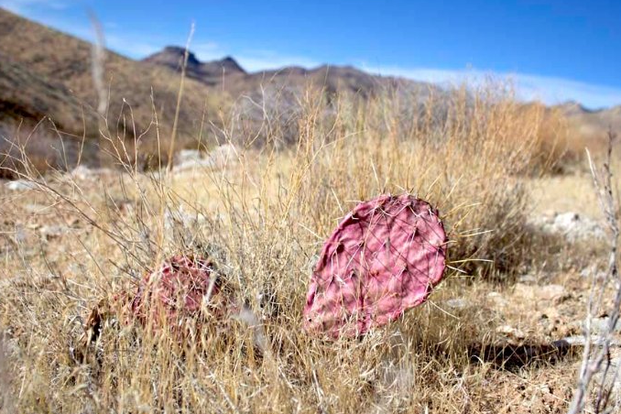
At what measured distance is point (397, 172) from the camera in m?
2.69

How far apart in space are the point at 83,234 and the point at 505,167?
3151 mm

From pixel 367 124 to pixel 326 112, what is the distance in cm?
37

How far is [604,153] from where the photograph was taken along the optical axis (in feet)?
30.1

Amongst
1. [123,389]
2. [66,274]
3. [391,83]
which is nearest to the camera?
[123,389]

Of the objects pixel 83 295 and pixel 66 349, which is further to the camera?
pixel 83 295

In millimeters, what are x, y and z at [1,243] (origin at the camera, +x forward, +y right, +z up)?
(3605, -2422, -283)

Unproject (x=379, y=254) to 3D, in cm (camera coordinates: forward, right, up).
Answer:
(173, 26, -18)

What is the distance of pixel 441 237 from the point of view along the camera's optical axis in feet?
5.36

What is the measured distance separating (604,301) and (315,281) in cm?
197

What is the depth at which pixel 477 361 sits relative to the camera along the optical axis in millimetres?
1965

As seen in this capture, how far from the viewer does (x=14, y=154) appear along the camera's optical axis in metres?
7.14

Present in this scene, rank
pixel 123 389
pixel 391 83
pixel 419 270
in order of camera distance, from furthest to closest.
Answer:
pixel 391 83, pixel 419 270, pixel 123 389

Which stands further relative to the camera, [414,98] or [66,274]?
[414,98]

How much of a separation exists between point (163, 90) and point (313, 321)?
72.2ft

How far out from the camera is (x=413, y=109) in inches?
143

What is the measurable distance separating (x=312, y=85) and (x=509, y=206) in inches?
74.8

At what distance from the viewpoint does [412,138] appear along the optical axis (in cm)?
325

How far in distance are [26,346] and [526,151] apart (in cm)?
345

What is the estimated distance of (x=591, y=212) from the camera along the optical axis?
492 centimetres

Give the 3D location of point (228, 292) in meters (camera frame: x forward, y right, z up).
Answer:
(1.84, -0.33, -0.34)

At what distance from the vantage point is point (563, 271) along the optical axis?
3238 mm

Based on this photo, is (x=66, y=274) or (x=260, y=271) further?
(x=66, y=274)
